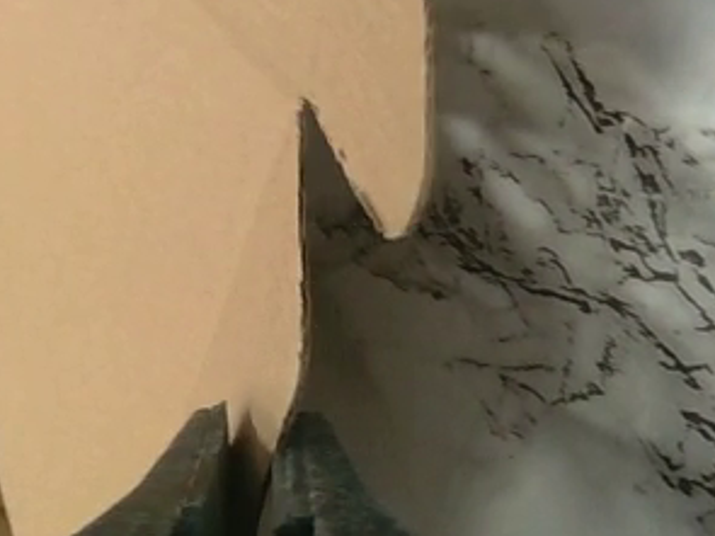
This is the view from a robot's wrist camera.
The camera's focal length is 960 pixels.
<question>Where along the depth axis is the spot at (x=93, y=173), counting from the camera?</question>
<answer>I'd say 0.243 m.</answer>
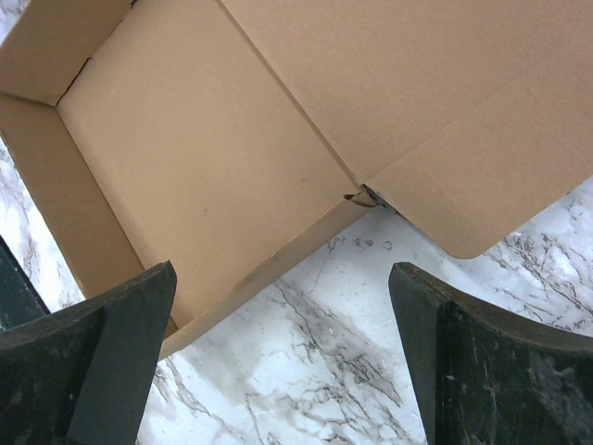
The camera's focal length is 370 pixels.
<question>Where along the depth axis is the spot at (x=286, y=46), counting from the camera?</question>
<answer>I'd say 0.194 m.</answer>
